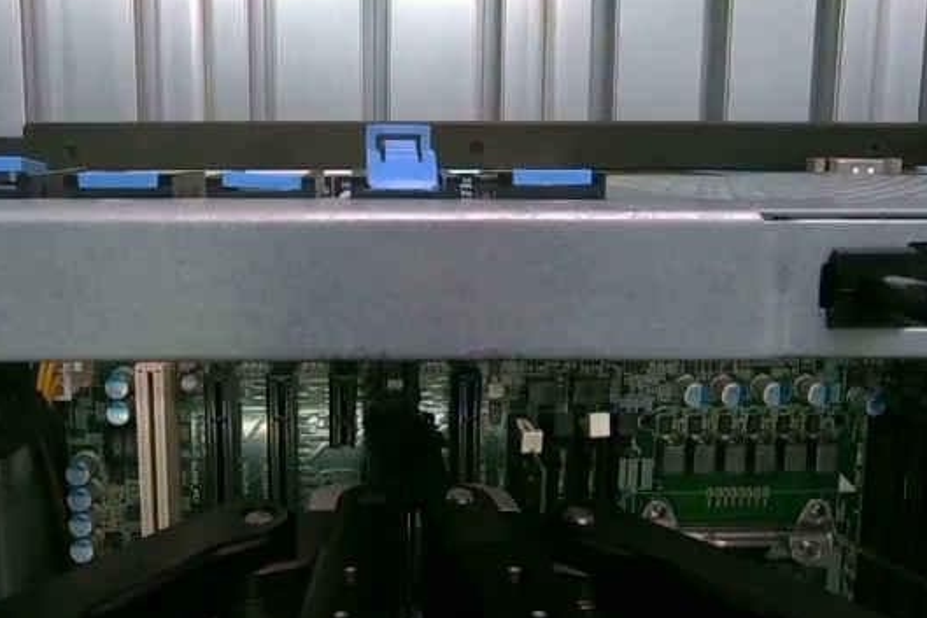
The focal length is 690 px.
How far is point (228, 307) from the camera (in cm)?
7.6
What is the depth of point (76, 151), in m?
0.228
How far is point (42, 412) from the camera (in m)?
0.189
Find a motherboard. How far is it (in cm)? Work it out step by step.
Pixel: (743, 456)
Opposite edges: (68, 443), (863, 479)
Apparent size = sqrt((863 - 68)**2 + (479 - 443)**2) = 796 px
Actual size ~ 27.3 cm
Depth = focal length * actual size / apparent size = 690 * 27.3 / 796 = 23.7 cm
